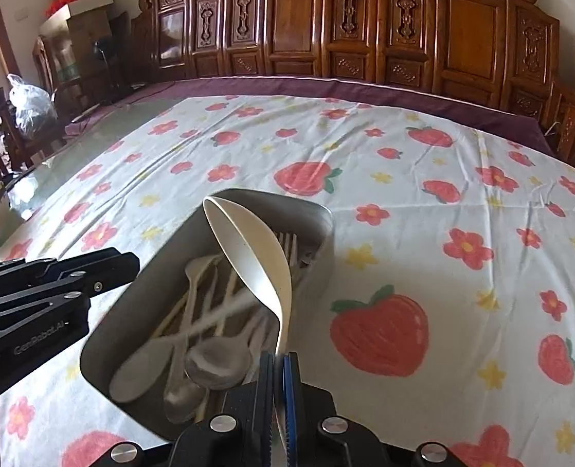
the spot at pixel (413,30) distance from viewpoint ... 94.5 centimetres
farther target (the spot at pixel (472,374), the spot at pixel (160,264)) ... The spot at pixel (160,264)
viewer distance to the spot at pixel (380,406) ... 18.6 centimetres
d(the spot at pixel (160,264), the spot at pixel (480,431)) ... 27.7 centimetres
